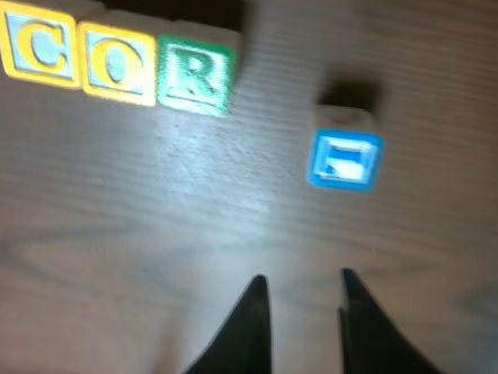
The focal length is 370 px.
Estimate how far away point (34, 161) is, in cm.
20.2
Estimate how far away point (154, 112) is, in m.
0.189
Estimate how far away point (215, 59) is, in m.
0.146
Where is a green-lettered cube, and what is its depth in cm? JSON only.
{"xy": [198, 52], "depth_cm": 14.4}
